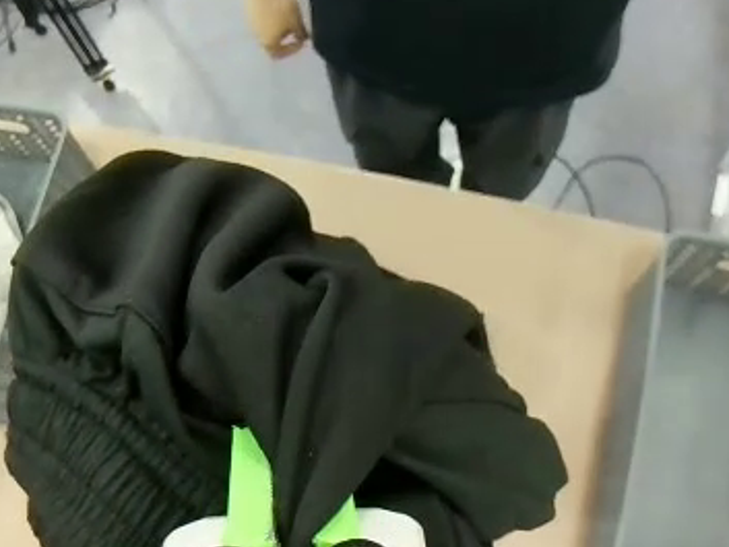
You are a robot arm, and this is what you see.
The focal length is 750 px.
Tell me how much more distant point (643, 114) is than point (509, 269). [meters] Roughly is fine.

1.01

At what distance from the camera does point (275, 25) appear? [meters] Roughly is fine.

0.86

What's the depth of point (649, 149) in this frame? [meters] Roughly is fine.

1.70

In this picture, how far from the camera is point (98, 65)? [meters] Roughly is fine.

1.66

